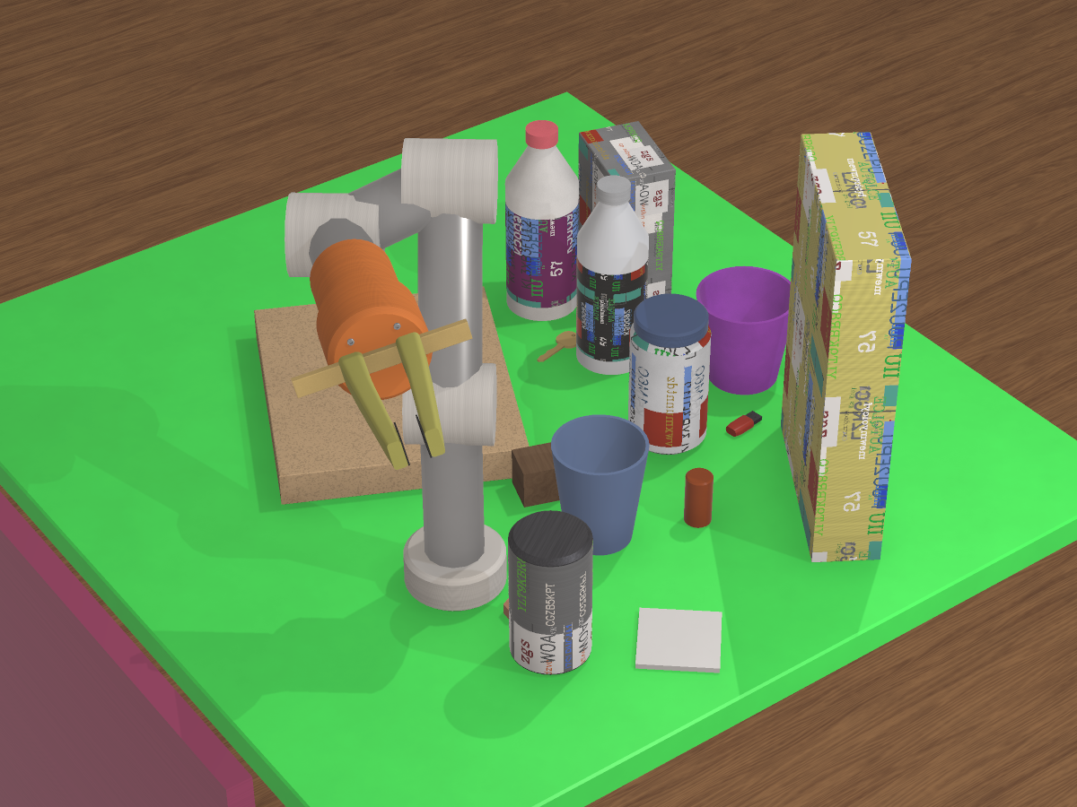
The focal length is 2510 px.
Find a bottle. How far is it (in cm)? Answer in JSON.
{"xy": [609, 278], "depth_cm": 225.2}
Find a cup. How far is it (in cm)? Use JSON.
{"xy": [601, 475], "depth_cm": 204.6}
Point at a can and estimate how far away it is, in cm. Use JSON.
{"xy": [550, 592], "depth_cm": 194.0}
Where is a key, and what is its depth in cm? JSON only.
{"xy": [562, 342], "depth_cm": 235.2}
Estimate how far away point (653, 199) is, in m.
2.32
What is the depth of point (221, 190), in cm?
429.6
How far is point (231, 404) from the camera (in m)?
2.28
